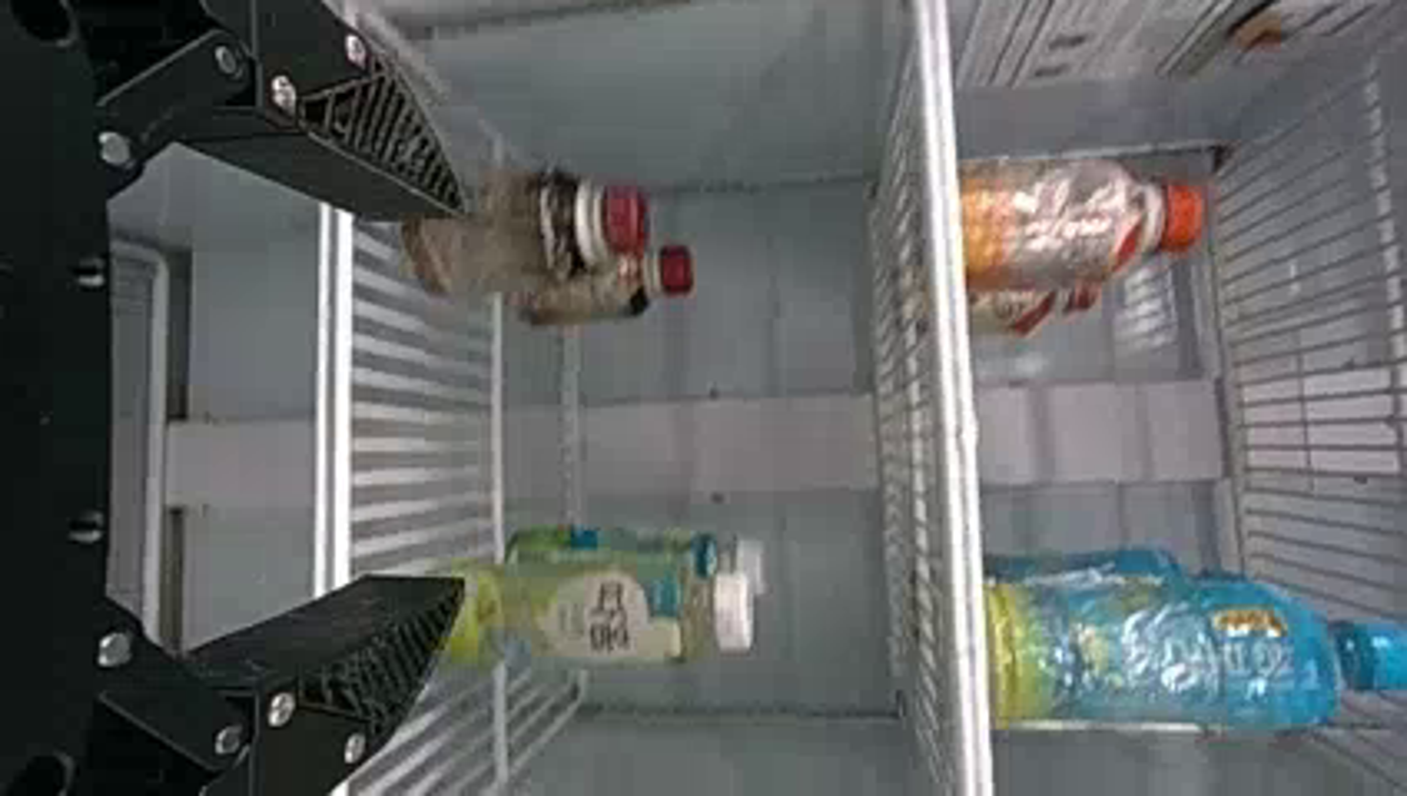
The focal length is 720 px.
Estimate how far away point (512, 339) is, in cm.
66.9
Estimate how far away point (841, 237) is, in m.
0.66
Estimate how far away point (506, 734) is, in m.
0.49
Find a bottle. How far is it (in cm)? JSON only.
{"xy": [1066, 220], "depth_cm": 34.8}
